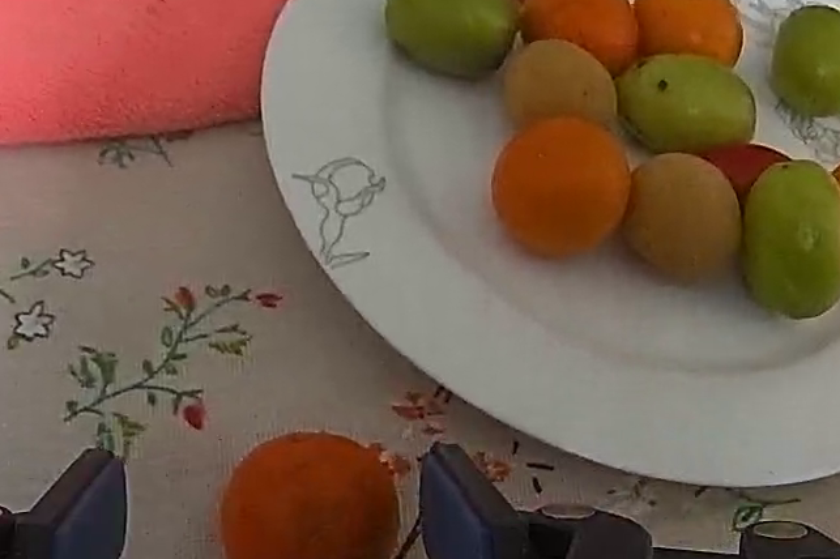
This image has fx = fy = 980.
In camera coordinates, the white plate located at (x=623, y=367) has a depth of 199 millimeters.
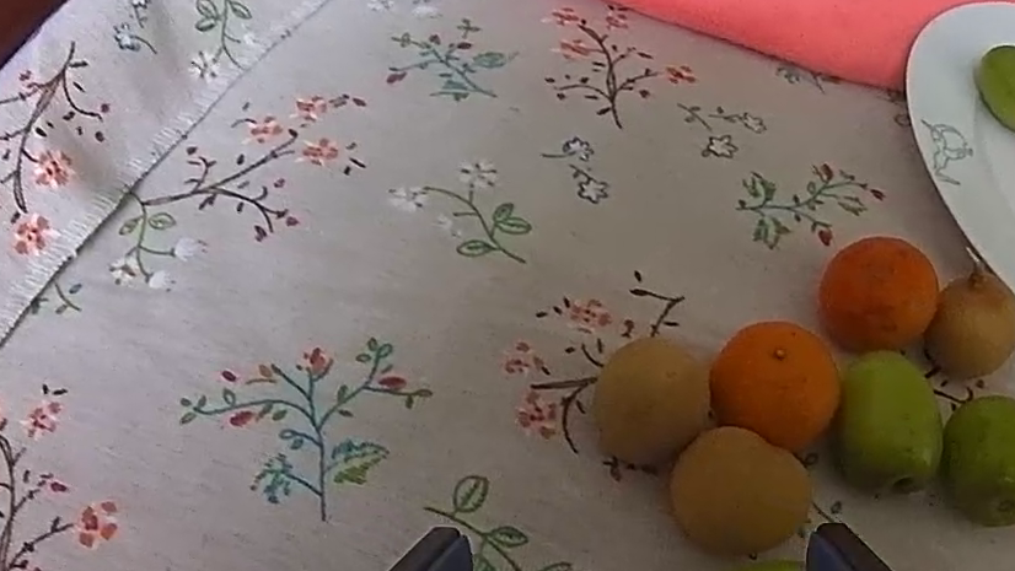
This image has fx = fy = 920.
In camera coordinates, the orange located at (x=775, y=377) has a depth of 210 millimeters.
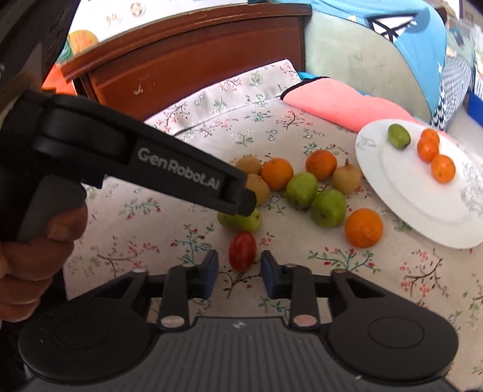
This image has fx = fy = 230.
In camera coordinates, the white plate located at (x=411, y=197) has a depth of 177 millimeters.
